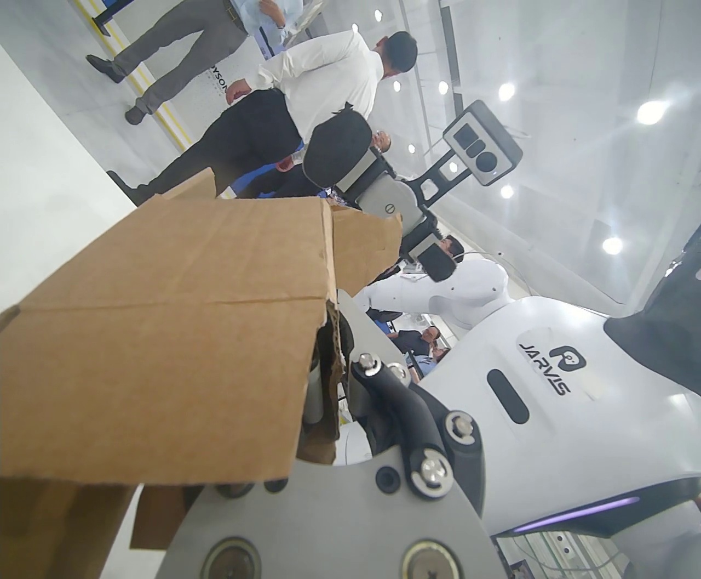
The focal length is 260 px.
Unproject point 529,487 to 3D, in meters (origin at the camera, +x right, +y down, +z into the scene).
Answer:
(0.206, 0.204, 0.259)

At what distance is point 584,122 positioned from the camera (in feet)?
10.188

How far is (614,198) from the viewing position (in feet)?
10.387

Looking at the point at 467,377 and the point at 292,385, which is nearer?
the point at 292,385

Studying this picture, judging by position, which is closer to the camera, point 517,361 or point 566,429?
point 566,429

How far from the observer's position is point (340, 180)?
212mm

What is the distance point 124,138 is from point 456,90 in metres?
5.165

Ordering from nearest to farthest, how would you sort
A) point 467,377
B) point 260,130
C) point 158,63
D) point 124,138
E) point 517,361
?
point 517,361
point 467,377
point 260,130
point 124,138
point 158,63

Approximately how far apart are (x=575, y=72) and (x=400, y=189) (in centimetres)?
480.8

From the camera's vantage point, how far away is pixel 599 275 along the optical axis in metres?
3.731

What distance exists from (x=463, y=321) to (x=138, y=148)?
2328 millimetres

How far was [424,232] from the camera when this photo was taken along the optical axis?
0.764ft

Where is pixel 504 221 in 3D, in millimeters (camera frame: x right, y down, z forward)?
(3202, -1381, 4848)

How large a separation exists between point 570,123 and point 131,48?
4.872m

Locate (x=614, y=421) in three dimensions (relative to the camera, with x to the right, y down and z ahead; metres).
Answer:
(0.273, 0.125, 0.233)

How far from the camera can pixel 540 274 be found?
4.515 m

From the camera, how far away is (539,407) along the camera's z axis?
272mm

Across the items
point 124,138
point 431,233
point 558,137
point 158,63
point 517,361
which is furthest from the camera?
point 558,137

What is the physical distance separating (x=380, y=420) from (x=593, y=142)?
194.47 inches

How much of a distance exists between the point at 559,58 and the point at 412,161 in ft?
10.601

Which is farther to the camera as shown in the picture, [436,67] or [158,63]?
[436,67]

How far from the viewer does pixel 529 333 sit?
12.53 inches

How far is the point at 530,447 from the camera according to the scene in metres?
0.266
